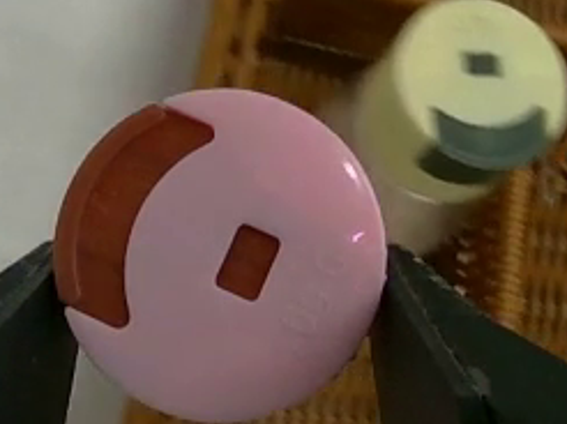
Does the width of the pink-capped jar exceed 3.1 inches? (Y/N) Answer: N
